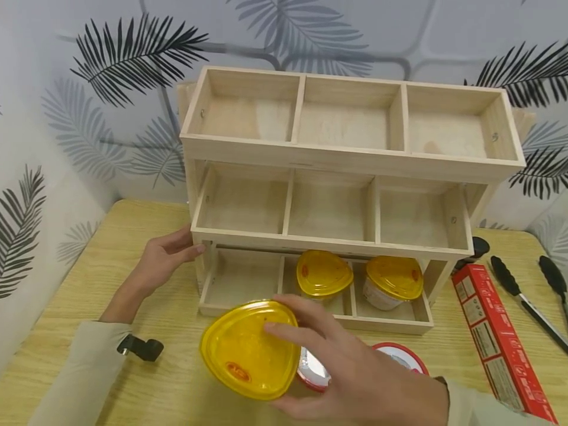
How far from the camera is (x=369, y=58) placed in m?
0.440

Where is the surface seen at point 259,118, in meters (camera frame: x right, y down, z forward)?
(-0.035, -0.144, 0.424)

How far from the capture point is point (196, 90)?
1.230ft

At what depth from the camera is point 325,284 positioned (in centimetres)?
49.2

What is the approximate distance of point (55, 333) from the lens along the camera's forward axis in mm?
519

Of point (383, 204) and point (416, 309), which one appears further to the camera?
point (416, 309)

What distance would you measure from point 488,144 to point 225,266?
0.504 m

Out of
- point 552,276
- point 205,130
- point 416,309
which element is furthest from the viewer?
point 552,276

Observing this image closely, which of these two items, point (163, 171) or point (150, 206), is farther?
point (150, 206)

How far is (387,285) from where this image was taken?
0.495m

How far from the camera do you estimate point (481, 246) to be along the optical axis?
1.844ft

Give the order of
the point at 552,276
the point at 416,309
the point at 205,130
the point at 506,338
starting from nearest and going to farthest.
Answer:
the point at 205,130, the point at 506,338, the point at 416,309, the point at 552,276

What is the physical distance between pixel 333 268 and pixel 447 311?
0.255 metres

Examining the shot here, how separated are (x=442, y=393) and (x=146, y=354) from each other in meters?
0.390

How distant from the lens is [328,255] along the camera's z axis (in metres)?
0.513

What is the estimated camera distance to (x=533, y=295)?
0.608 metres

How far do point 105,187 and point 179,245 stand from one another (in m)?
0.320

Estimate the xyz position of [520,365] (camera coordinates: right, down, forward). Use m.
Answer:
(0.352, 0.252, 0.451)

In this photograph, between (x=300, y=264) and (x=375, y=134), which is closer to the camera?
(x=375, y=134)

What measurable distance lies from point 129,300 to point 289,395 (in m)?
0.279

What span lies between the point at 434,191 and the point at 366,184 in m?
0.114

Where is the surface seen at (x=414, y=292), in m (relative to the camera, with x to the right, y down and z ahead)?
(0.209, 0.141, 0.486)

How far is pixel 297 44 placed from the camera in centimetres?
42.5
